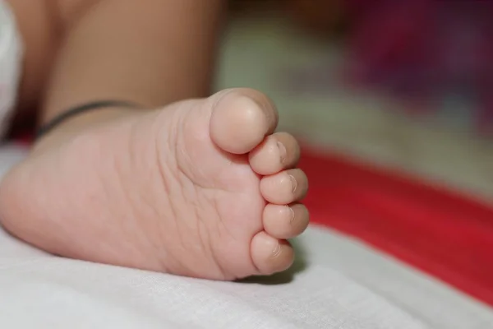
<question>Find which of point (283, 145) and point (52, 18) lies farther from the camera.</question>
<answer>point (52, 18)</answer>
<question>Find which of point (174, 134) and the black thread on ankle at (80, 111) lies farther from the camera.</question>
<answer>black thread on ankle at (80, 111)</answer>
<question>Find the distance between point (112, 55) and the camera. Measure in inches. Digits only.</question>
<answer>10.6</answer>
